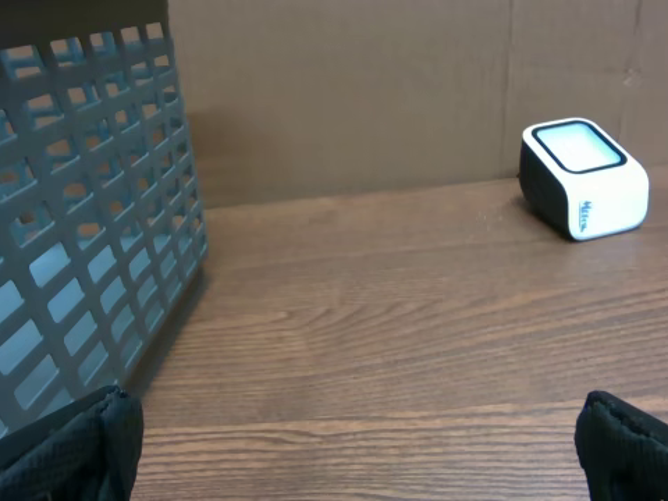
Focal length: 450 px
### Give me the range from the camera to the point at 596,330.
From the viewpoint of this photo, the point at 596,330 is 13.1 inches away.

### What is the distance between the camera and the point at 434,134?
Relative to the camera, the point at 434,134 sits at a depth of 22.9 inches.

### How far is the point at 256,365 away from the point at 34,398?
The point at 256,365 and the point at 34,398 sit about 6.2 inches from each other.

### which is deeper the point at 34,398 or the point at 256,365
Between the point at 34,398 and the point at 256,365, the one lying at greater depth is the point at 256,365.

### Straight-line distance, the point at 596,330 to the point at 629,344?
The Euclidean distance from the point at 596,330 to the point at 629,344 measures 0.9 inches.

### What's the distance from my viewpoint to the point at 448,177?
Relative to the camera, the point at 448,177 sits at a depth of 23.9 inches.

